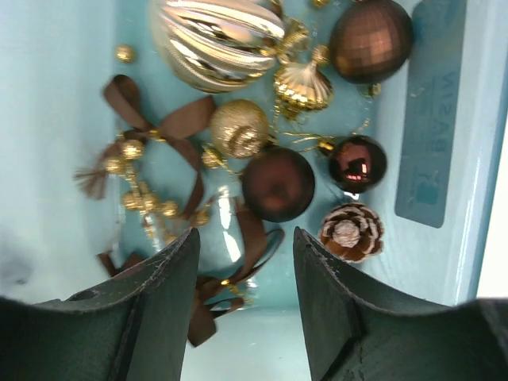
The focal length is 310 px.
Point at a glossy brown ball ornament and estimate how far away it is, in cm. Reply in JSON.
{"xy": [371, 40], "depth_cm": 16.9}
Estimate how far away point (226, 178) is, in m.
0.23
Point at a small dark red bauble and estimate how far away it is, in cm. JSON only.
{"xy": [278, 178], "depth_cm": 18.3}
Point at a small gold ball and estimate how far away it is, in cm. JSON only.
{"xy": [124, 51], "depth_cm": 21.7}
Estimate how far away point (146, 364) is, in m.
0.07
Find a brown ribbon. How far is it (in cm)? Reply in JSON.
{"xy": [189, 119], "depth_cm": 21.0}
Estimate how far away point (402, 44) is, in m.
0.17
